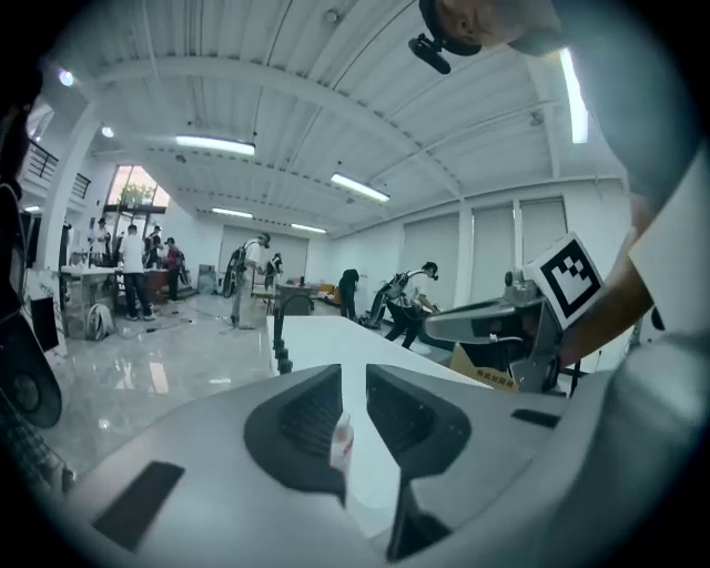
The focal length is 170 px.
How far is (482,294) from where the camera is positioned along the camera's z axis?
2672mm

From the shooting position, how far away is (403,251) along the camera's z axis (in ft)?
14.230

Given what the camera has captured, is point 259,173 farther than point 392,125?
Yes

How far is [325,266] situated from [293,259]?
3.925 ft

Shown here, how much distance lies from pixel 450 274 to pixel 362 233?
3.407m

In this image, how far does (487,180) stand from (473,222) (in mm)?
848

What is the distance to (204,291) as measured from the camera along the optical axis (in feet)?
15.997

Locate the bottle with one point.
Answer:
[341,439]

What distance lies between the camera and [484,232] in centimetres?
267.4

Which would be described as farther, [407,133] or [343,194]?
[343,194]

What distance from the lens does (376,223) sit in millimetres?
4961

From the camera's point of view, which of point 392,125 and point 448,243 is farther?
point 448,243

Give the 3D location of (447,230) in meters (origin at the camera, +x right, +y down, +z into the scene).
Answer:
(2.020, -1.105, 3.343)

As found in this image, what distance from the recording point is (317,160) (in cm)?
257.1

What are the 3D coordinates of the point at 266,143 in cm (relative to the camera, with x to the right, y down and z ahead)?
(-143.3, -220.6, 206.4)

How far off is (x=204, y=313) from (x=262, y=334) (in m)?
1.762

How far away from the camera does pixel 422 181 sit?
2841mm

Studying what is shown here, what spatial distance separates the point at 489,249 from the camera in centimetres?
258.7
